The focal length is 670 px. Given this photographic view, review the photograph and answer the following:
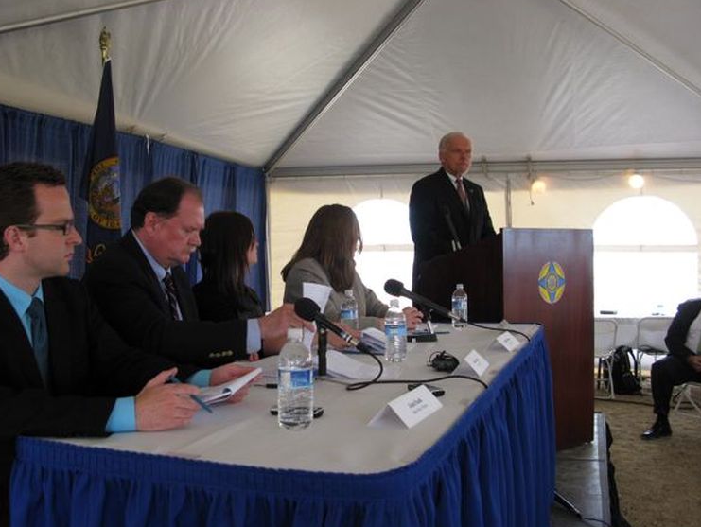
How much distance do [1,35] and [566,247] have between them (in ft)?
10.0

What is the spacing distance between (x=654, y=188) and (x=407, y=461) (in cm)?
648

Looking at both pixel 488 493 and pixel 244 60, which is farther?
pixel 244 60

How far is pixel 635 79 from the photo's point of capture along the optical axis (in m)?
5.31

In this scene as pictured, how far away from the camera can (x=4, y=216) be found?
1330 millimetres

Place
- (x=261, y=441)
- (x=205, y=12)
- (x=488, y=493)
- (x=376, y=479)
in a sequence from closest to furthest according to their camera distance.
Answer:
(x=376, y=479)
(x=261, y=441)
(x=488, y=493)
(x=205, y=12)

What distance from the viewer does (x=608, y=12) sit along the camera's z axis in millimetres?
4590

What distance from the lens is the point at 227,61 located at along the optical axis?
185 inches

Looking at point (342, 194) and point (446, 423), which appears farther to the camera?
point (342, 194)

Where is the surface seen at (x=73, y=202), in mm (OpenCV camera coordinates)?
(-1940, -424, 4645)

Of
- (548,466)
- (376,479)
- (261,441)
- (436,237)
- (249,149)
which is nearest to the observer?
(376,479)

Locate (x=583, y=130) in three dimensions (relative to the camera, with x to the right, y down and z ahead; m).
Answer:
(2.13, -1.22, 6.12)

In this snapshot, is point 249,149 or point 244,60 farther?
point 249,149

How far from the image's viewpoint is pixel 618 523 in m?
2.88

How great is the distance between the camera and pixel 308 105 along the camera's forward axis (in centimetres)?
590

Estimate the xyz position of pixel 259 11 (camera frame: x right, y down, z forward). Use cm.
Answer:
(-59, -164, 434)

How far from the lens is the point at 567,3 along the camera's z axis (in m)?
4.53

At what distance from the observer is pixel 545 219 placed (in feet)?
22.6

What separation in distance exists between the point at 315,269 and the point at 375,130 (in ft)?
12.8

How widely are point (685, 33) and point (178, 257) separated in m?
4.13

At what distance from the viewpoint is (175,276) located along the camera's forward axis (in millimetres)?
2241

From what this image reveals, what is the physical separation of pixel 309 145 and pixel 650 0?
132 inches

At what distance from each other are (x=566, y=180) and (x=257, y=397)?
5.99 meters
